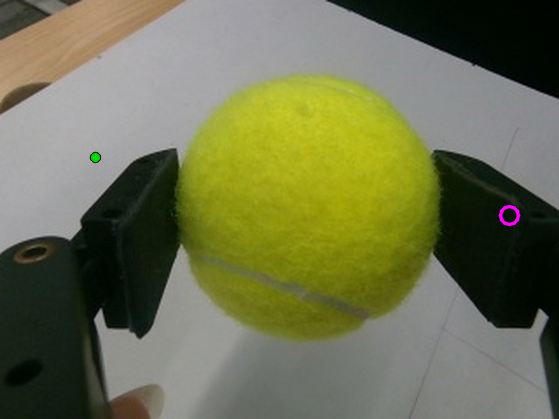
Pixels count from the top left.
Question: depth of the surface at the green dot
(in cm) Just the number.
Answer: 23.6

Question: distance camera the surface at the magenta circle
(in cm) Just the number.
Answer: 8.0

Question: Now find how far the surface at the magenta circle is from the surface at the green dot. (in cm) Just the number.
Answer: 22.9

